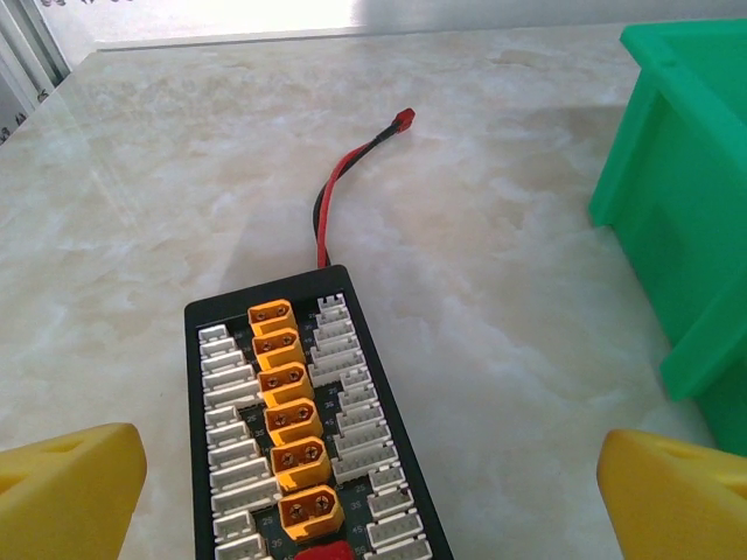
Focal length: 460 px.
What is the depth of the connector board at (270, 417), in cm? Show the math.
Physical size ~ 6.8 cm
Opposite edges: (191, 421), (397, 412)
Apparent size = sqrt((397 - 191)**2 + (421 - 412)**2) = 206 px
Distance from the camera = focal length * physical size / apparent size = 460 * 6.8 / 206 = 15.2 cm
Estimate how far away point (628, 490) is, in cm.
8.4
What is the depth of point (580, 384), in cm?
17.0
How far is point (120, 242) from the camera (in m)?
0.238
